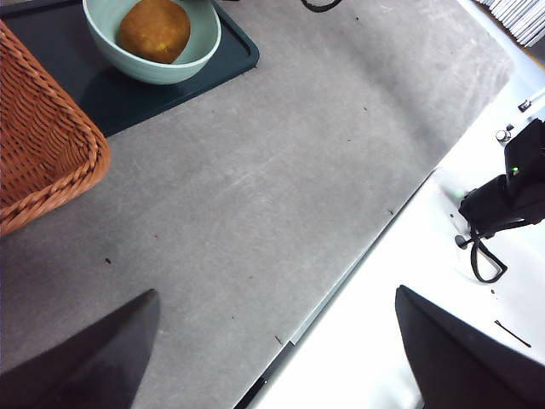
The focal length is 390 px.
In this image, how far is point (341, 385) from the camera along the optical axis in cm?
34.9

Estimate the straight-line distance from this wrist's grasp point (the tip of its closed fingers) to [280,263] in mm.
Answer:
256

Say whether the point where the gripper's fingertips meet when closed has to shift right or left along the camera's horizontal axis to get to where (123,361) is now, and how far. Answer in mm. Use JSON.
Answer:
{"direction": "left", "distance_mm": 40}

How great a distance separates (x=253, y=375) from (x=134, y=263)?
5.30 inches

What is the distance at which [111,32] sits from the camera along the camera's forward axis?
389 mm

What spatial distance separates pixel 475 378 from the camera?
0.261 ft

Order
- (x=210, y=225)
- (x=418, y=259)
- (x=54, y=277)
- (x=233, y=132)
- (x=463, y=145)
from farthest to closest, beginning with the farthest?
(x=463, y=145)
(x=418, y=259)
(x=233, y=132)
(x=210, y=225)
(x=54, y=277)

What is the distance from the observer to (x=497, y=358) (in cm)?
7.9

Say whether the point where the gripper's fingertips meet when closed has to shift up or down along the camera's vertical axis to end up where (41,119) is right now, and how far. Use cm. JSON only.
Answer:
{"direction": "up", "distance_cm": 9.6}

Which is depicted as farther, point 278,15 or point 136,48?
point 278,15

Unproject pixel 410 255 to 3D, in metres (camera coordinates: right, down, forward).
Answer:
(0.155, 0.059, 0.455)

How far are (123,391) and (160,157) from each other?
11.86 inches

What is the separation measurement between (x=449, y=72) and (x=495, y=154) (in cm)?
17.1

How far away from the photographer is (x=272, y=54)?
0.514 m

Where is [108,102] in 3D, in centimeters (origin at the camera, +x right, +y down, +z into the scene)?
(-16.4, -9.9, 37.4)

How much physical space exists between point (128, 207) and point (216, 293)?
108mm

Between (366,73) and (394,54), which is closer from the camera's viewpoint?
(366,73)

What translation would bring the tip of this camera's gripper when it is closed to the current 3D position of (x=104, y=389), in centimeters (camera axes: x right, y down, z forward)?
(-4.2, 1.3, -3.3)

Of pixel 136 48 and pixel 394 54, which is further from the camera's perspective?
pixel 394 54

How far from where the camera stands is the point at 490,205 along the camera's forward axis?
0.483 m

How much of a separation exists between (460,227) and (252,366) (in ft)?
1.116

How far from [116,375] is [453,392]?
0.262 ft

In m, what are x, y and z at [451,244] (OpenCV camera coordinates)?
(0.219, 0.051, 0.492)

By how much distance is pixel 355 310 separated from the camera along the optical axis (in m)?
0.391

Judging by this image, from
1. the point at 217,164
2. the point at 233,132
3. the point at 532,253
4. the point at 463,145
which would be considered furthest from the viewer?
the point at 463,145

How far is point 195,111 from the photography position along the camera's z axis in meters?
0.419

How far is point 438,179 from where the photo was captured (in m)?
0.541
